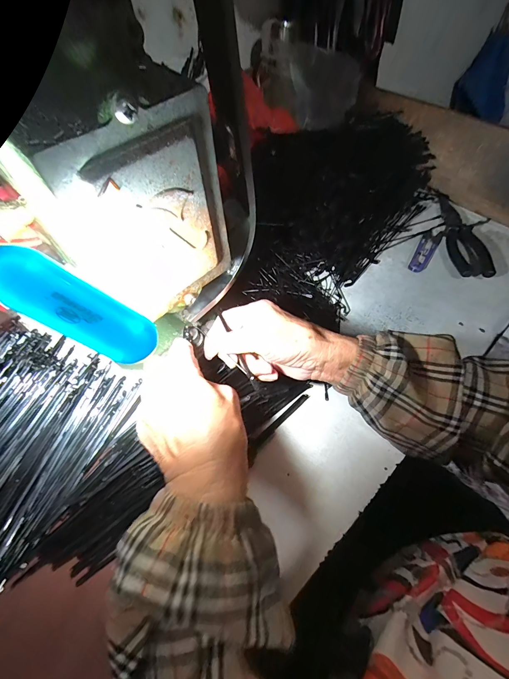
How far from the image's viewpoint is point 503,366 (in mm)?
272

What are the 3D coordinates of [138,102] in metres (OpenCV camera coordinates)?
(-0.050, -0.103, 0.132)

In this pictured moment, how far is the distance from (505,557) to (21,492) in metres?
0.441

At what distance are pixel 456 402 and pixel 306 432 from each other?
0.452 feet

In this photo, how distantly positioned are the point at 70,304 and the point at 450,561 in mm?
392

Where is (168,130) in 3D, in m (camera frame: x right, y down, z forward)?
(-0.042, -0.102, 0.148)

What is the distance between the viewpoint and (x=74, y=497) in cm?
28.8

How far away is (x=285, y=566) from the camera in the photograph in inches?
10.10

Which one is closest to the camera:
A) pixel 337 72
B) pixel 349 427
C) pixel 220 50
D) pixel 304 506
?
pixel 220 50

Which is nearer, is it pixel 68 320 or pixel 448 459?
pixel 68 320

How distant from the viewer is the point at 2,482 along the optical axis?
286 mm

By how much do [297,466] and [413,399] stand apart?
127 mm

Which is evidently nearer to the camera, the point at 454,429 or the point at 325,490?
the point at 454,429

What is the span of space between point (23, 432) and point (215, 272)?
258mm

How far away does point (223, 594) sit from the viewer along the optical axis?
0.157 meters

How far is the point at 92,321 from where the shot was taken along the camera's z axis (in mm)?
140

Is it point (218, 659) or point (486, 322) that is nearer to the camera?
point (218, 659)

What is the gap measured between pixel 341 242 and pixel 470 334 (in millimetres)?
204

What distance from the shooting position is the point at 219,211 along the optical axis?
8.03 inches

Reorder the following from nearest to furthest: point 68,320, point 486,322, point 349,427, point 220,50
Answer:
point 68,320 → point 220,50 → point 349,427 → point 486,322

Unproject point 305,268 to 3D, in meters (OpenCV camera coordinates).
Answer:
(0.071, -0.099, 0.426)

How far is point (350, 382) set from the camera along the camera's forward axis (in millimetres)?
286

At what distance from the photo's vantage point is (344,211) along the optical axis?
1.459 feet
